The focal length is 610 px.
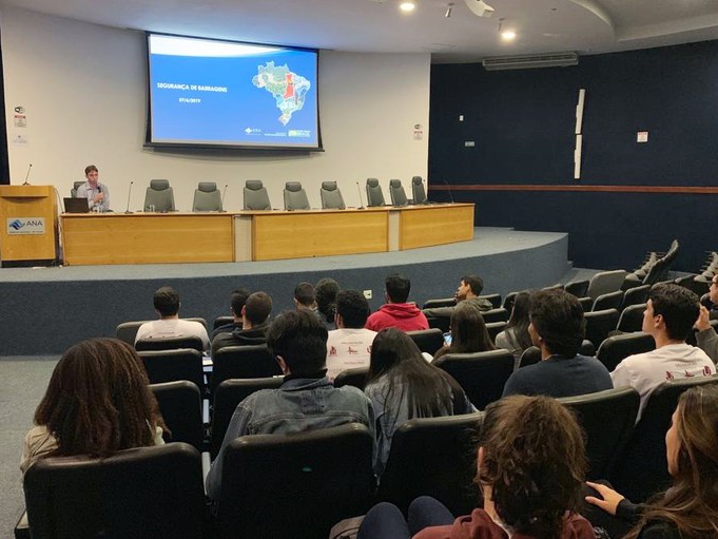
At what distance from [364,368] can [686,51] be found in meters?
9.38

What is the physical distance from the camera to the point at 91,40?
833 cm

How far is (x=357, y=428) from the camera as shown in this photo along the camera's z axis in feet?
5.57

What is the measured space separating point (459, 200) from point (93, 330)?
789 centimetres

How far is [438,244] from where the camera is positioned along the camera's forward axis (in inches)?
336

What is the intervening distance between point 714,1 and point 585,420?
8118mm

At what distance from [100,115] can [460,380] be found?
7.60 meters

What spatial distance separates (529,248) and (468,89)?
4386 mm

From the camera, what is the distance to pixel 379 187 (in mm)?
9361

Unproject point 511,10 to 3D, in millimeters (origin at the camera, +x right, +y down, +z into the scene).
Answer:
(1911, -3243, 7602)

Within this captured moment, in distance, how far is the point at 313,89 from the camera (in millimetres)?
10051

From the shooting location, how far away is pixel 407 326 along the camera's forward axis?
12.6 feet

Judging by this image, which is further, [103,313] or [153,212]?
[153,212]

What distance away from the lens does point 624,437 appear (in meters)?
2.10

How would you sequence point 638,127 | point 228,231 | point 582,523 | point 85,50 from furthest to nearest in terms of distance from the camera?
point 638,127 > point 85,50 > point 228,231 > point 582,523

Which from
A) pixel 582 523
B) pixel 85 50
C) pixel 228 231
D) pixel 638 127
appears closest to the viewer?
pixel 582 523

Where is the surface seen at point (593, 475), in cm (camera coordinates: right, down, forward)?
(81, 71, 209)

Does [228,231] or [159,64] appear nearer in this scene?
[228,231]

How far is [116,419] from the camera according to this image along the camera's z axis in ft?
5.38

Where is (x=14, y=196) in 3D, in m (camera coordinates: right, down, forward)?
(-3.36, -0.71, 5.90)

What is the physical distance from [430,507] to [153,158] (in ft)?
28.0

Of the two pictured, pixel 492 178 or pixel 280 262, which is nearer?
pixel 280 262

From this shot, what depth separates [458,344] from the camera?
2.99m
